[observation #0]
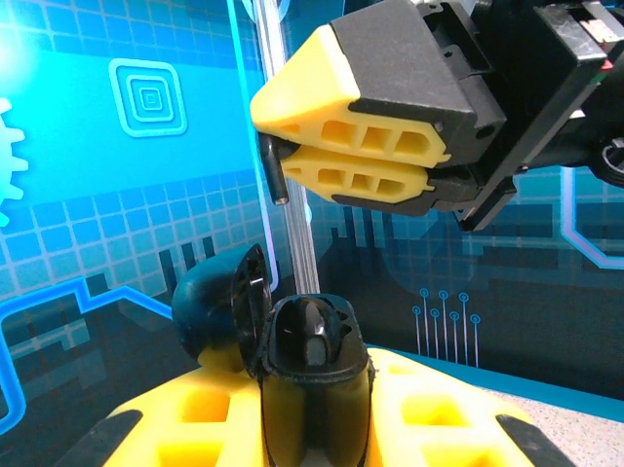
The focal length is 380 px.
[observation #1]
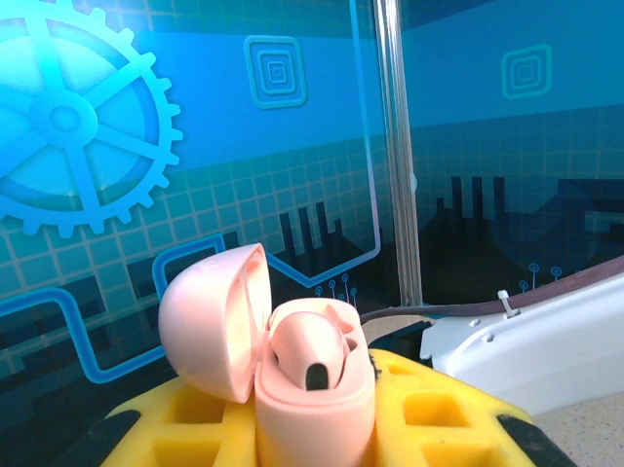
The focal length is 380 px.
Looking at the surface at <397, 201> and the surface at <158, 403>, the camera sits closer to the surface at <158, 403>.
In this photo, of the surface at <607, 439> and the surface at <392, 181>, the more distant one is the surface at <392, 181>.
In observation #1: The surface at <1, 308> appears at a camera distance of forty-four centimetres.
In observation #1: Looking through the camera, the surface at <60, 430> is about forty-nine centimetres away.
